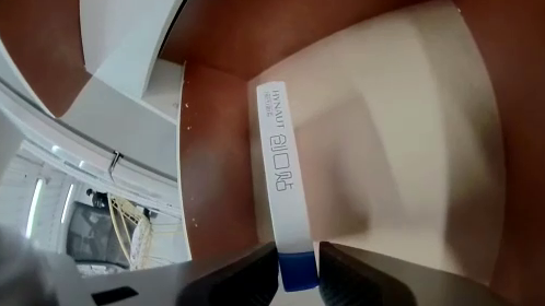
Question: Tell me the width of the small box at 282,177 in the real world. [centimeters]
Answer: about 2cm

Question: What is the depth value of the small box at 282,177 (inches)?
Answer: about 4in

